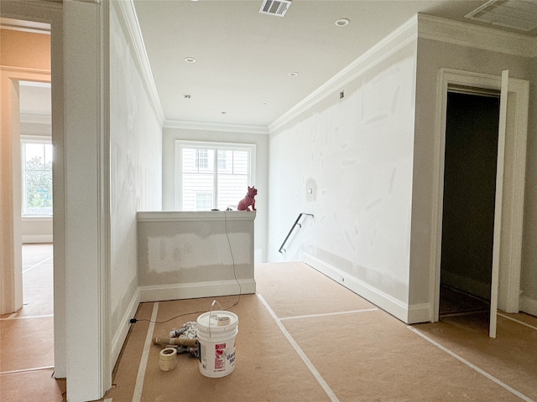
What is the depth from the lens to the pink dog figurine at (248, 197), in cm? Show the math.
Edge pixels: (248, 186), (248, 211)
Physical span across the line of sight ≈ 32.1 cm
Span in pixels = 211 - 186 = 25 px
Focal length ≈ 300 px
Depth = focal length · physical span / span in pixels = 300 · 32.1 / 25 = 385.2 cm
